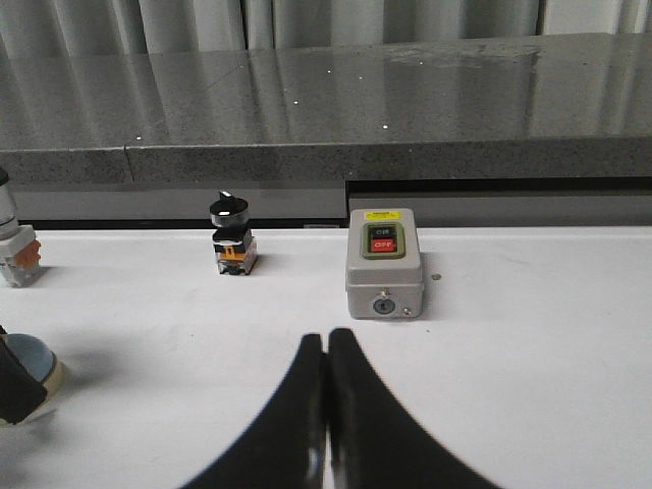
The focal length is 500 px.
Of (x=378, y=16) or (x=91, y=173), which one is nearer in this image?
(x=91, y=173)

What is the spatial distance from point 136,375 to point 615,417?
1.035ft

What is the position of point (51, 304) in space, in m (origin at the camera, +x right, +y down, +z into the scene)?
(-0.238, 0.063, 0.444)

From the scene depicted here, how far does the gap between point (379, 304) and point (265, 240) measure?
0.176 metres

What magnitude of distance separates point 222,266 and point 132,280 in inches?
3.40

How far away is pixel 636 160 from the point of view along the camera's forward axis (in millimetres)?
457

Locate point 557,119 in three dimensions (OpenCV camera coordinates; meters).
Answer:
(0.235, -0.113, 0.506)

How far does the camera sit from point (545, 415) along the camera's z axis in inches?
12.14

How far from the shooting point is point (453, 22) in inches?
39.82

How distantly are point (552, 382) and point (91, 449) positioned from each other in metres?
0.294

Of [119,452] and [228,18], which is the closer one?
[119,452]

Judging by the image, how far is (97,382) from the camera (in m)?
0.358

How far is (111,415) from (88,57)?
3.057 ft

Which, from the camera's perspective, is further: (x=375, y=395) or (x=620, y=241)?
(x=620, y=241)

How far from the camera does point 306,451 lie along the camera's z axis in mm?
68

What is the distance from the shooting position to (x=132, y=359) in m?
0.378

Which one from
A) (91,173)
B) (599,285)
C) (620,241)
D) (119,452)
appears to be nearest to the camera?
(119,452)

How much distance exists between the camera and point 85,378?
362 millimetres

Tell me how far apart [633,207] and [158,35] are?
953 millimetres

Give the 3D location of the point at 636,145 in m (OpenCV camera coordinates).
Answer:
(0.279, -0.078, 0.450)

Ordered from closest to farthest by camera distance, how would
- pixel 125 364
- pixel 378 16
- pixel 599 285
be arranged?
pixel 125 364 < pixel 599 285 < pixel 378 16

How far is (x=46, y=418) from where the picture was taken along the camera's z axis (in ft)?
1.087

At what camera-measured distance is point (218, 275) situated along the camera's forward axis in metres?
0.470
